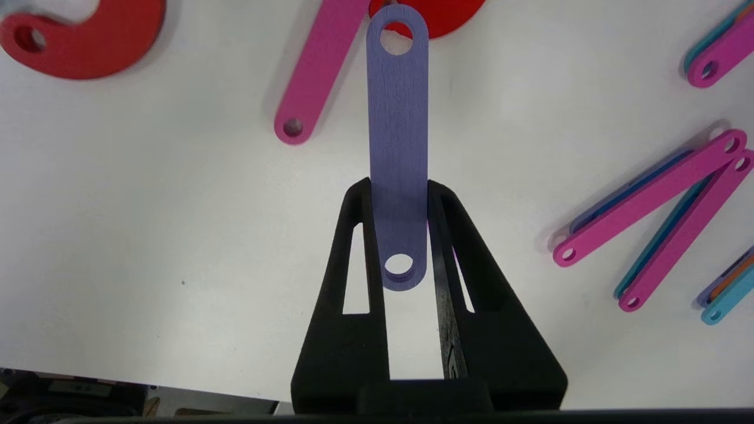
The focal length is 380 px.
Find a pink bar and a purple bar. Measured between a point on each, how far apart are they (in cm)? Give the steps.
Pink bar: pixel (317, 70), depth ≈ 16.8 cm
Purple bar: pixel (397, 148), depth ≈ 11.9 cm
Gap across the image ≈ 5.3 cm
Depth gap = 16.8 − 11.9 = 4.9 cm
Total distance = √(gap across the image² + depth gap²) = √(5.3² + 4.9²) = 7.2 cm
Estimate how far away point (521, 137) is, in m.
0.21
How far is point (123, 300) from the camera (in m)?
0.20
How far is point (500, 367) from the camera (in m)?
0.07
